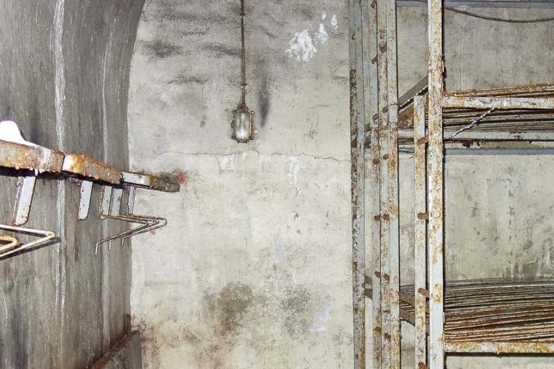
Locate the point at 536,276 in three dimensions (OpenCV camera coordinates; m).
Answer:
(1.95, 0.69, 5.88)

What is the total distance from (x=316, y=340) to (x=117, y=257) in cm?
161

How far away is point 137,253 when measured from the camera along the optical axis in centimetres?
599

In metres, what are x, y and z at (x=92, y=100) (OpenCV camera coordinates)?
(-1.05, -0.47, 4.77)

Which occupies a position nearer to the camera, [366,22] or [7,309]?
[7,309]

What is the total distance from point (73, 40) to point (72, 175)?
36.6 inches

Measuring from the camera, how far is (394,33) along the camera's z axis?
4.52m

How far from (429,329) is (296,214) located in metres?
2.68

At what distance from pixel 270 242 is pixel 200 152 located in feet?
2.75

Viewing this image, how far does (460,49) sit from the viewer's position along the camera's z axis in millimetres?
6001

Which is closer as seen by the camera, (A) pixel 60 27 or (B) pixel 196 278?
(A) pixel 60 27

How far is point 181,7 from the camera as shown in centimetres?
604

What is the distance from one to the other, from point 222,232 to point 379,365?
1.71m

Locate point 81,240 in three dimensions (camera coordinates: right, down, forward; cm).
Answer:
(-103, 30, 437)

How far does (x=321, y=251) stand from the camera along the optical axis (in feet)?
19.7

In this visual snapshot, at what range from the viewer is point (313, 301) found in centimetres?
599

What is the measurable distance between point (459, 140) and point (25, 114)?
9.36 feet

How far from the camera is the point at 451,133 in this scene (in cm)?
410

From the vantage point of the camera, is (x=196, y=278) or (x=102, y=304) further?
(x=196, y=278)

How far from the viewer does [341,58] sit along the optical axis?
606cm

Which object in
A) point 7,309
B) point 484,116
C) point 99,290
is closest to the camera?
point 7,309

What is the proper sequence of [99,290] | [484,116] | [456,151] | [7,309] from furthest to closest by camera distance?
[456,151] → [99,290] → [484,116] → [7,309]

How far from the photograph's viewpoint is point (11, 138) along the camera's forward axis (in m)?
2.31
